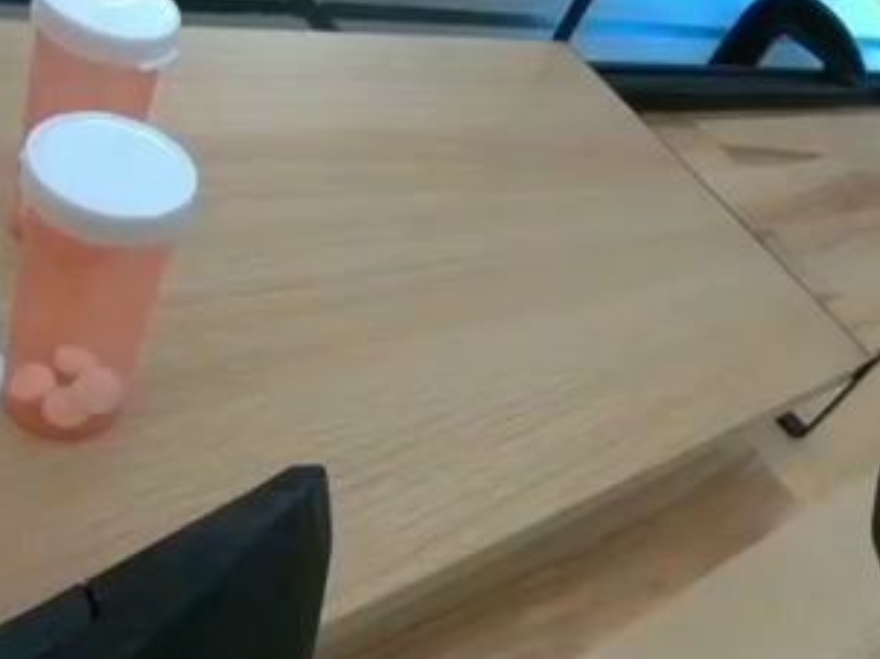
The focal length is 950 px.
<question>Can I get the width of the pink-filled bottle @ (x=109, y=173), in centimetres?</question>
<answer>2.3cm.</answer>
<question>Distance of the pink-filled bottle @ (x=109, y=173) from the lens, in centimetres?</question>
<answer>14.9cm.</answer>
